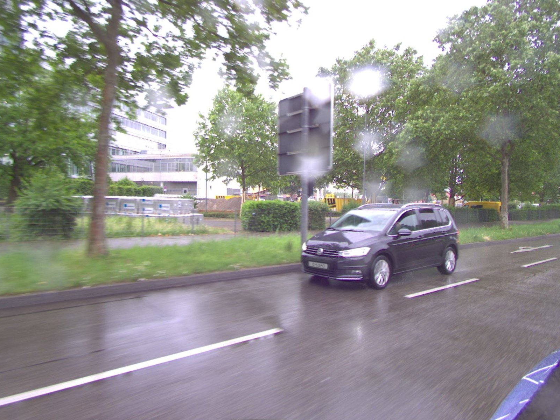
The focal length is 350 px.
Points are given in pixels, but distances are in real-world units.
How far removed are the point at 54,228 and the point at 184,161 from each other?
5502cm

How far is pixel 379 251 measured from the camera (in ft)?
22.1

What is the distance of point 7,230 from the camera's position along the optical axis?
1275 centimetres

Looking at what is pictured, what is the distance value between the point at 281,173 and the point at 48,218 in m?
9.51

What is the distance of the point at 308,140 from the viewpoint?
1134 centimetres

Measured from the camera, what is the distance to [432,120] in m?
21.8

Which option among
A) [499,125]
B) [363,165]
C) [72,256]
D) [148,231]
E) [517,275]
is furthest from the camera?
[363,165]

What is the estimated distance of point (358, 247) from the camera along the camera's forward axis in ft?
22.1

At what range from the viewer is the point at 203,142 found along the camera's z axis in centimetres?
3213

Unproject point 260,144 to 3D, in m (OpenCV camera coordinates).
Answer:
(-1.79, -5.85, 32.01)

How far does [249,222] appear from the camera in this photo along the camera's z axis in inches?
774

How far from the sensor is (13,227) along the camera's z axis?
13.2 metres

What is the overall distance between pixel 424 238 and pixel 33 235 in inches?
550

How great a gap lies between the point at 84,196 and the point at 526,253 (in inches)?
1083

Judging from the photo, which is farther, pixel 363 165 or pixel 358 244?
pixel 363 165

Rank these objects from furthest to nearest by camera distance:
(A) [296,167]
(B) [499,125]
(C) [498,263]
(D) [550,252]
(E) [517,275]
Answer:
(B) [499,125], (D) [550,252], (A) [296,167], (C) [498,263], (E) [517,275]

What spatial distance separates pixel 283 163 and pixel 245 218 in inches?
309

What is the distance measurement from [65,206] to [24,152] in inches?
316

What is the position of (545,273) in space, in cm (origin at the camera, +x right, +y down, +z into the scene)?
(632, 145, 882)

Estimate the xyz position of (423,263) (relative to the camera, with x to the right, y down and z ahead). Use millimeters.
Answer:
(3080, 1101, 7769)

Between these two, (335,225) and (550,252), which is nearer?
(335,225)

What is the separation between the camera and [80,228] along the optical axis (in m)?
16.1
